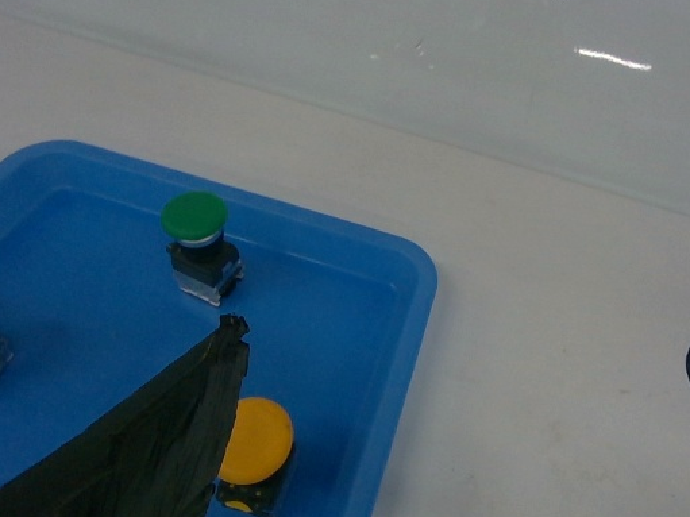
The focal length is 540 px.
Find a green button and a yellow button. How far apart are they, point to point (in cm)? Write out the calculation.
Green button: at (195, 216), depth ~ 31.5 cm
Yellow button: at (261, 439), depth ~ 23.9 cm
Difference in the image plane ~ 11.6 cm
Depth difference = 31.5 - 23.9 = 7.6 cm
Straight-line distance = sqrt(difference in the image plane**2 + depth difference**2) = sqrt(11.6**2 + 7.6**2) = 13.9 cm
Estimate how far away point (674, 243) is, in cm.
47.3
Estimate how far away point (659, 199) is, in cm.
52.3
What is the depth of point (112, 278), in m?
0.364
